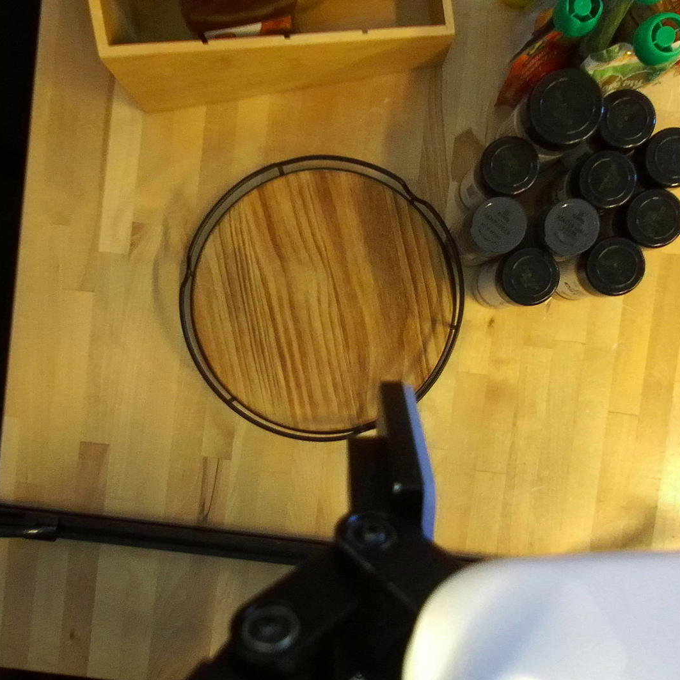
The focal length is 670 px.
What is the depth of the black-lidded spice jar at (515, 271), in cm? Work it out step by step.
True size ~ 4.0 cm
Edges: (514, 251), (517, 305)
Apparent size = sqrt((517 - 514)**2 + (305 - 251)**2) = 54 px
Distance = focal length * true size / apparent size = 670 * 4.0 / 54 = 49.6 cm
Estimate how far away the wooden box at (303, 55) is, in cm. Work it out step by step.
True size ~ 28.2 cm
Edges: (100, 55), (442, 55)
Apparent size = 442 - 100 = 342 px
Distance = focal length * true size / apparent size = 670 * 28.2 / 342 = 55.2 cm
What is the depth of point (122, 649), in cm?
63.2
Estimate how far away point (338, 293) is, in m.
0.586
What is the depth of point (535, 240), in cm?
50.9
